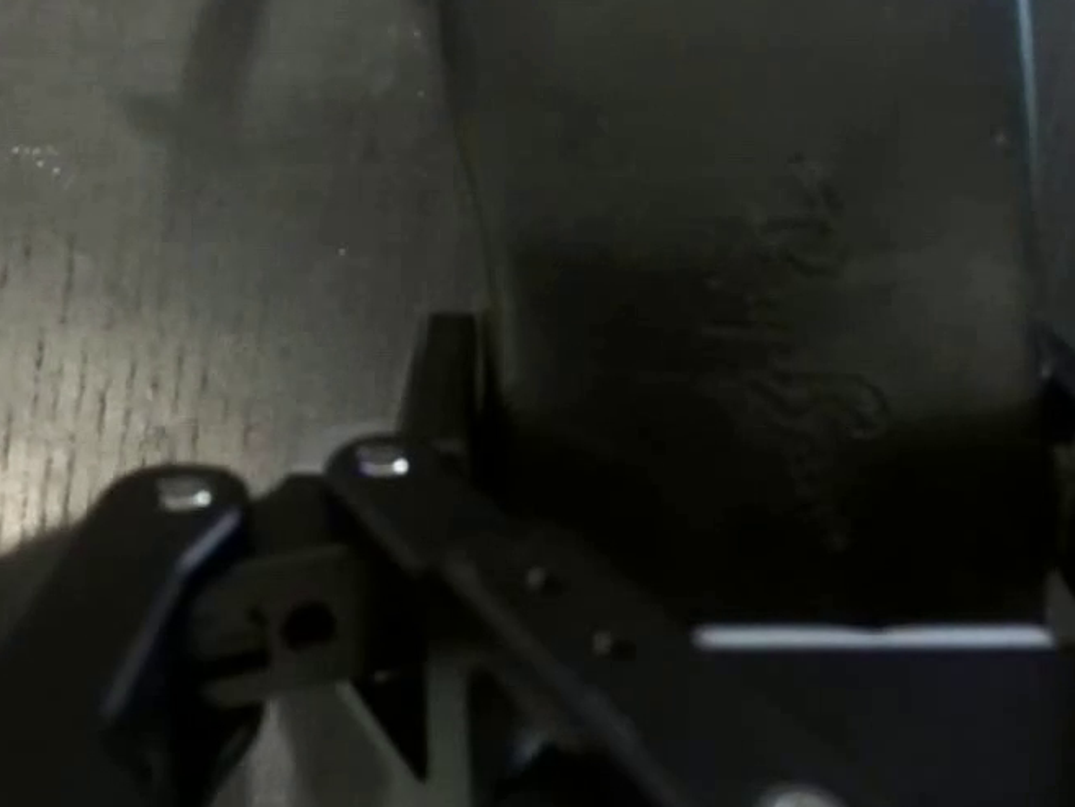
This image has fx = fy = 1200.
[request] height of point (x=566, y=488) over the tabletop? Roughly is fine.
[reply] 0.10 metres
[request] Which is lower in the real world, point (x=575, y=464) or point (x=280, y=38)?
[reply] point (x=280, y=38)
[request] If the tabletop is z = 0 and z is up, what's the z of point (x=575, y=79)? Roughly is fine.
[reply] 0.10 metres
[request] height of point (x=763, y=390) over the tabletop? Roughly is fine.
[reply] 0.11 metres
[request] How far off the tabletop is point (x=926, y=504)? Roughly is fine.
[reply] 0.11 metres
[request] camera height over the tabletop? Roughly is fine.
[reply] 0.23 metres
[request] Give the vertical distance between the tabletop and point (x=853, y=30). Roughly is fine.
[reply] 0.10 metres
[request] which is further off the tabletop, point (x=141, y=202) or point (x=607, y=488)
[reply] point (x=607, y=488)
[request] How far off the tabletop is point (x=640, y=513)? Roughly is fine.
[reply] 0.10 metres
